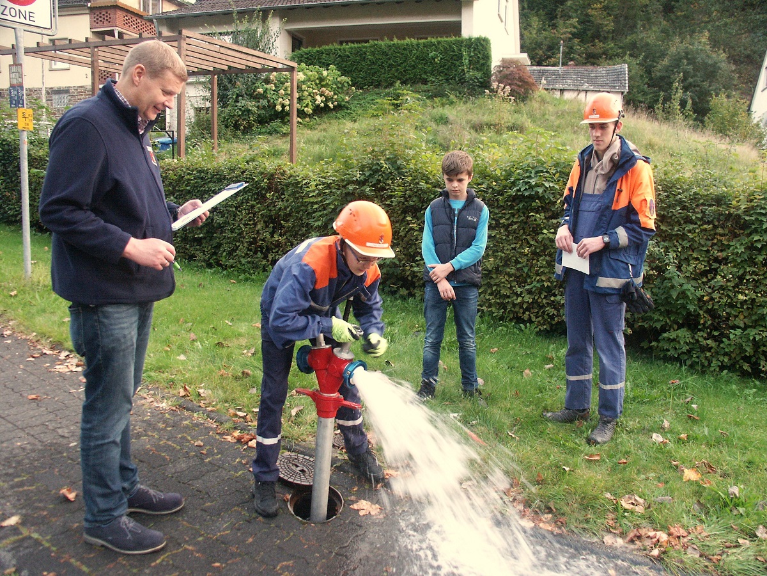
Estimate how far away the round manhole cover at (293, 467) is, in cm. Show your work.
Edges: (277, 464), (313, 464)
Real size ≈ 24.0 cm
Apparent size = 313 - 277 = 36 px
Focal length ≈ 590 px
Depth = focal length · real size / apparent size = 590 · 24.0 / 36 = 393.3 cm
